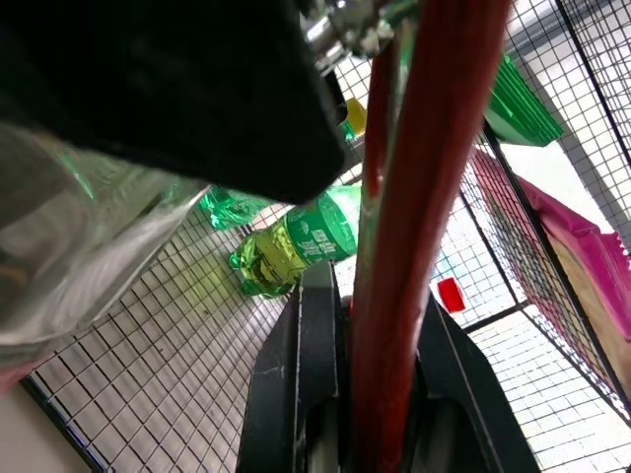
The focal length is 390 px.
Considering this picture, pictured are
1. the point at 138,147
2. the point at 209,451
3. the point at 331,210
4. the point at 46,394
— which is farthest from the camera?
the point at 331,210

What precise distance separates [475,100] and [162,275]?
239 mm

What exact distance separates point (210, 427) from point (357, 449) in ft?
0.605

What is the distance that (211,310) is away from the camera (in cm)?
27.8

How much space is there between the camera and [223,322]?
0.931 feet

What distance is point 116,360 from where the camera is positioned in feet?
0.611

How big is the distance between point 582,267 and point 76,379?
0.744 feet

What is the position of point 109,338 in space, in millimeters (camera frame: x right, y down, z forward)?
(-96, 50, 189)

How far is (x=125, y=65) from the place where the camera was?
4.0 cm

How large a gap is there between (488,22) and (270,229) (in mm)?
305

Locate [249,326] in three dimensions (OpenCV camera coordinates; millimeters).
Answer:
(-47, 73, 313)

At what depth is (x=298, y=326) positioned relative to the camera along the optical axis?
0.070 m

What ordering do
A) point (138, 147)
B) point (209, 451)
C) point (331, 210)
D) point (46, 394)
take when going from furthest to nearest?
1. point (331, 210)
2. point (209, 451)
3. point (46, 394)
4. point (138, 147)

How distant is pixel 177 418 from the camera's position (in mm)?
201

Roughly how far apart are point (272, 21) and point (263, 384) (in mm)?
51

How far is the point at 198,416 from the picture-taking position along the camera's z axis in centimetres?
21.4

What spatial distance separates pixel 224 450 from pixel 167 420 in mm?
43

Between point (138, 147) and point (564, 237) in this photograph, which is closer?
point (138, 147)

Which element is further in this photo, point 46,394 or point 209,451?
point 209,451

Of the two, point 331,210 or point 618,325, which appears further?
point 331,210

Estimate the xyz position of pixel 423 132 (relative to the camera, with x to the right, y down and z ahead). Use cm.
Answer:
(1.2, -1.1, 4.2)

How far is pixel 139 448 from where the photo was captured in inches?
6.79

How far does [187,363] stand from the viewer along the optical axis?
22.8cm
